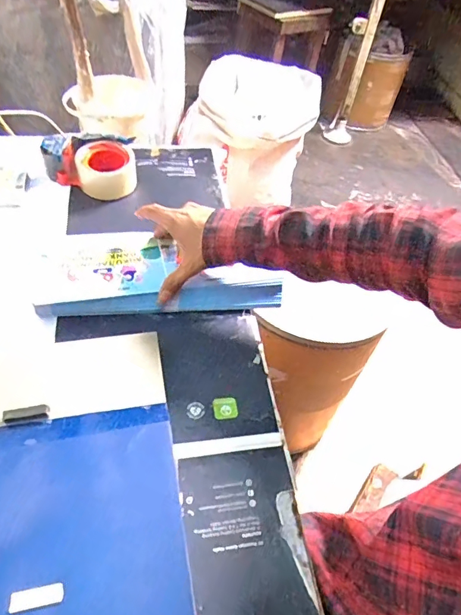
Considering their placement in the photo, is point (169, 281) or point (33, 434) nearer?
point (33, 434)

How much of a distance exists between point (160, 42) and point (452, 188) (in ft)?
6.569

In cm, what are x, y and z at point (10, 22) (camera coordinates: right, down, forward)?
(-53.4, -69.0, 108.1)

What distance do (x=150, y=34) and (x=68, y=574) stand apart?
3.971ft

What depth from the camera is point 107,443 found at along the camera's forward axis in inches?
17.22

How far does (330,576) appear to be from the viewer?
16.67 inches

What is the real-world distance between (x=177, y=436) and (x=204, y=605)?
0.151 metres

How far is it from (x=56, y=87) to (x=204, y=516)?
45.82 inches

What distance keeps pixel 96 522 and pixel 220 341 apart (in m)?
0.236

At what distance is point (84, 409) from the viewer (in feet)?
1.464

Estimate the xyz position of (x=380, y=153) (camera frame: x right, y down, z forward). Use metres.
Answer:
(0.876, -0.902, 2.596)

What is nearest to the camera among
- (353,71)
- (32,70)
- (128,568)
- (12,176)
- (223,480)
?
(128,568)

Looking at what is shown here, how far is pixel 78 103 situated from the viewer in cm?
98.1

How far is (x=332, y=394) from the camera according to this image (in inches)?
41.17

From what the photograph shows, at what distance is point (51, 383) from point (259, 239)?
0.261m

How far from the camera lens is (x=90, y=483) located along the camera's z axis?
42.0 centimetres

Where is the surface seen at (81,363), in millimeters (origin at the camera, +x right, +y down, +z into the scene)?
(-161, 61, 480)

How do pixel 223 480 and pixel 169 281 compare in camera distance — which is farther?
pixel 169 281

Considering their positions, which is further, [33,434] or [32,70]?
[32,70]

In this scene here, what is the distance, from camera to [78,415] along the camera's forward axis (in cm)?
44.2

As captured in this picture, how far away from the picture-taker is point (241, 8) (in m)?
2.234

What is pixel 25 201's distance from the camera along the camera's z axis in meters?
0.675

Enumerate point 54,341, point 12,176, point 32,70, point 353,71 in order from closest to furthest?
point 54,341 < point 12,176 < point 32,70 < point 353,71
